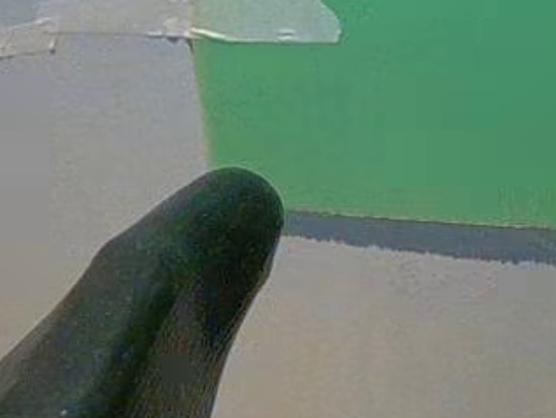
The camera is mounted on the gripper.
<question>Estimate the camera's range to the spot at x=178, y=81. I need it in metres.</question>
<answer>Approximately 0.366 m.</answer>
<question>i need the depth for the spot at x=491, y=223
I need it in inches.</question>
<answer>Roughly 13.9 in from the viewpoint.</answer>
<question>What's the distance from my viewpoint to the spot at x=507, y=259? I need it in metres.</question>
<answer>The camera is 0.362 m from the spot at x=507, y=259.</answer>
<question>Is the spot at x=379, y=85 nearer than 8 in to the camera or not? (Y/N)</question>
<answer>N</answer>
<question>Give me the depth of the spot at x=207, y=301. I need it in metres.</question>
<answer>It's roughly 0.083 m from the lens.</answer>
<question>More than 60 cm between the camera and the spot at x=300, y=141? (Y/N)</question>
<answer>N</answer>
